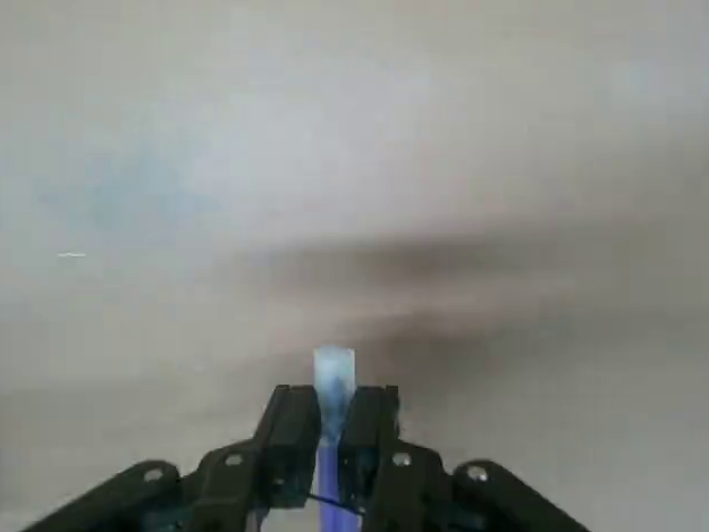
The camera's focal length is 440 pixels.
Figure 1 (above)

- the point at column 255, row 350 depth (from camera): 0.27 m
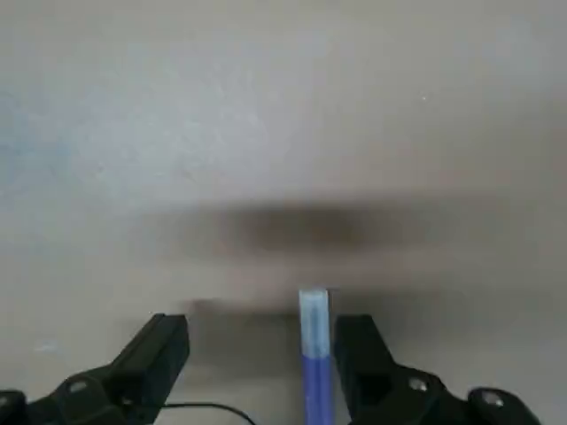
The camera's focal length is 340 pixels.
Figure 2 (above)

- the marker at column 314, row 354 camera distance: 0.19 m
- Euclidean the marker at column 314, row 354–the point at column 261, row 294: 0.04 m
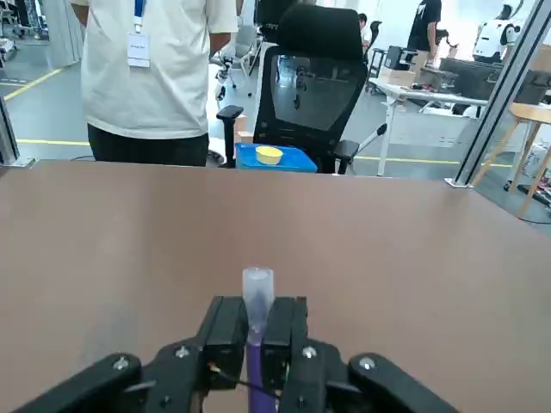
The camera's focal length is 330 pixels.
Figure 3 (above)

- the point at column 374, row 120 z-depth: 3.80 m
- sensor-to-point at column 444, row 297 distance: 0.55 m
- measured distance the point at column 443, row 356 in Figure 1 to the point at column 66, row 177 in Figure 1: 0.25 m
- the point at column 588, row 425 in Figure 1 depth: 0.28 m
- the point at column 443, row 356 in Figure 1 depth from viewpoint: 0.27 m
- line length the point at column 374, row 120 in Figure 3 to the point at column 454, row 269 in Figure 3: 3.47 m
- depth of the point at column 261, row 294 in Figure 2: 0.19 m
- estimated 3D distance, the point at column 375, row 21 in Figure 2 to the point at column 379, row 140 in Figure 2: 0.06 m
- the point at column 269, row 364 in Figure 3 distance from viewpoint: 0.11 m
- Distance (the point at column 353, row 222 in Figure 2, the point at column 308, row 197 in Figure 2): 0.03 m
